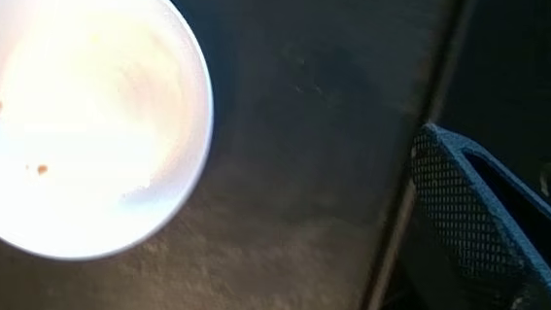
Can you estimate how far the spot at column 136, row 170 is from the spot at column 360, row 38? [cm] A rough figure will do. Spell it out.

twelve centimetres

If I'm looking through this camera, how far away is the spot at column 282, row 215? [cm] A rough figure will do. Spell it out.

thirty-one centimetres

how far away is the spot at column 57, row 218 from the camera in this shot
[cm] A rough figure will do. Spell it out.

twenty-eight centimetres

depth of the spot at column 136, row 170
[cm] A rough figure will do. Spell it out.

twenty-nine centimetres

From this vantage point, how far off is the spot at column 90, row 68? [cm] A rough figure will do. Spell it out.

twenty-nine centimetres

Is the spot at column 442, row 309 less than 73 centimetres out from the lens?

yes

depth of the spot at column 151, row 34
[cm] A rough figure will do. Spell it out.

twenty-seven centimetres

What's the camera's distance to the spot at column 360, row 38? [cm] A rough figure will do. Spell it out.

thirty centimetres

